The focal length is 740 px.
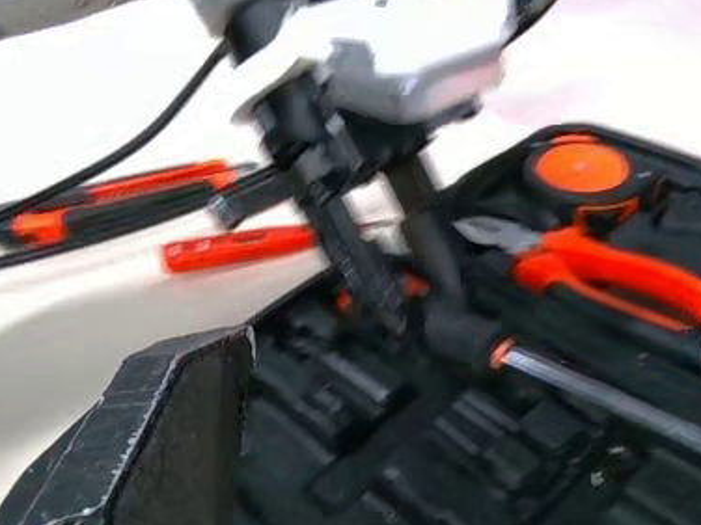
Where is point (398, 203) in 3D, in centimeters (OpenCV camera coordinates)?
(1.8, -2.2, 28.3)

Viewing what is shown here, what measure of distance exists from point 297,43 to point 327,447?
14.0 cm

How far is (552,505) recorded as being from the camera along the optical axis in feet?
0.773

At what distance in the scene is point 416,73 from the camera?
20.1cm

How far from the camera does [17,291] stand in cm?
39.8

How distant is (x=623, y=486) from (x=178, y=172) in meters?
0.295

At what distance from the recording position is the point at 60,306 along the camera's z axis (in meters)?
0.384

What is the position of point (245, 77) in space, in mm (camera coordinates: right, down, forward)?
(-32, -58, 244)

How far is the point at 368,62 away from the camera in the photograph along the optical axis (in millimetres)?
208

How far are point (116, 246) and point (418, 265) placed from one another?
19.7 centimetres

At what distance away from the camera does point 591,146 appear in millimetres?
367

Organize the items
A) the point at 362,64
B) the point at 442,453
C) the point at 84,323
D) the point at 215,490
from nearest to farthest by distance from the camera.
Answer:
1. the point at 215,490
2. the point at 362,64
3. the point at 442,453
4. the point at 84,323

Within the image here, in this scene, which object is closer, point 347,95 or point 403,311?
point 347,95

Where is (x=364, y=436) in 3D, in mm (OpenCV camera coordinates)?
(5, 64, 271)

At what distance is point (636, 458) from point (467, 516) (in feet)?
0.202

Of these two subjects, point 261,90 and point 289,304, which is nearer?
point 261,90

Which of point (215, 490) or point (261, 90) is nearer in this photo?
point (215, 490)

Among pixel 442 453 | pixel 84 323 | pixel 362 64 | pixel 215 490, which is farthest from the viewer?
pixel 84 323

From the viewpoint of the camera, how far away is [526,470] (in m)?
0.246

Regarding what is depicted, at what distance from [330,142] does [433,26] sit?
0.056m

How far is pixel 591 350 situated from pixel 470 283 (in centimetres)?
5.4

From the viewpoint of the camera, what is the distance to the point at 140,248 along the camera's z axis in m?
0.411

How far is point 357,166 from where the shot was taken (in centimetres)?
24.8
